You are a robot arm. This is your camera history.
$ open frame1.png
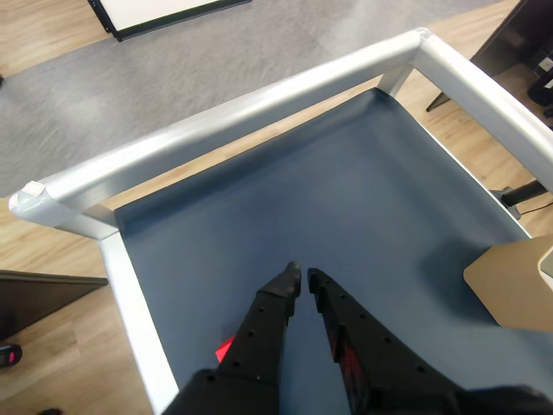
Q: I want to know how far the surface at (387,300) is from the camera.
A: 8.0 inches.
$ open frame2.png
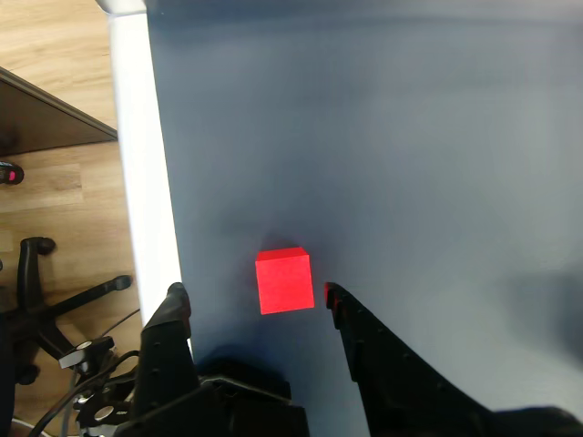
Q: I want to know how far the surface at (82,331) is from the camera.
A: 38.0 inches.
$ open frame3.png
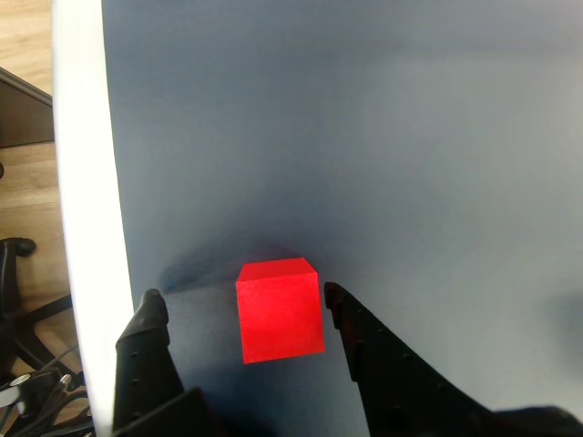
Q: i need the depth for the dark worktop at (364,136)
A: 6.3 inches.
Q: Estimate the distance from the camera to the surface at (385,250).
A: 6.5 inches.
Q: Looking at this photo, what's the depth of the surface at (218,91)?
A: 6.2 inches.
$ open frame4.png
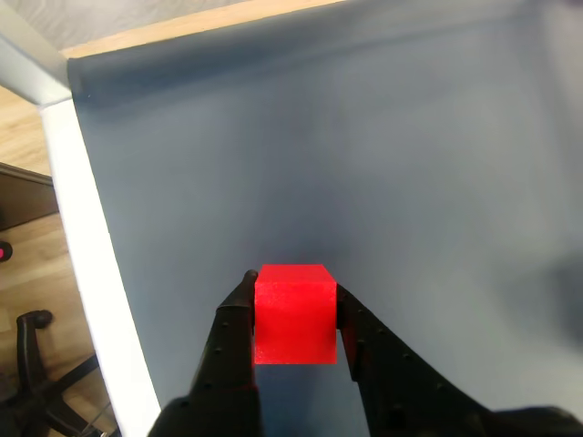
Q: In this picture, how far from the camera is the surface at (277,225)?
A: 7.9 inches.
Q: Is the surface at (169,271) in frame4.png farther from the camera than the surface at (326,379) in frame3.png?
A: Yep.
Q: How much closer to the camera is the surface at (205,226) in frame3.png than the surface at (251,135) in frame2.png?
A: 2.3 inches.
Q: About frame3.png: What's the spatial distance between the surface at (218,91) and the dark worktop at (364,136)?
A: 4.3 inches.
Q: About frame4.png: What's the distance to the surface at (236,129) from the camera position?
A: 7.9 inches.
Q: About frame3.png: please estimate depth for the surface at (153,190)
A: 6.2 inches.
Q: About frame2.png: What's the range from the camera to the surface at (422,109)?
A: 8.5 inches.
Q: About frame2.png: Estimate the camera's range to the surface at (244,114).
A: 8.5 inches.
